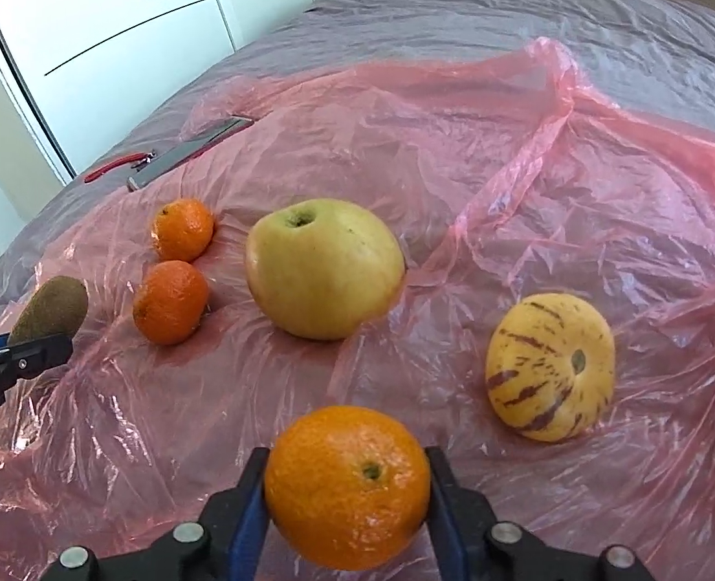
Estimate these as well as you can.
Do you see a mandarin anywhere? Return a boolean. true
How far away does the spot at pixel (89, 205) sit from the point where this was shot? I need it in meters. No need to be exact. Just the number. 0.38
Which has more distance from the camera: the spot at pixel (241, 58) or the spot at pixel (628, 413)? spot at pixel (241, 58)
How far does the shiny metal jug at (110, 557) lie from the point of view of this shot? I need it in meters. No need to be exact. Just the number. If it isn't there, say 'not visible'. not visible
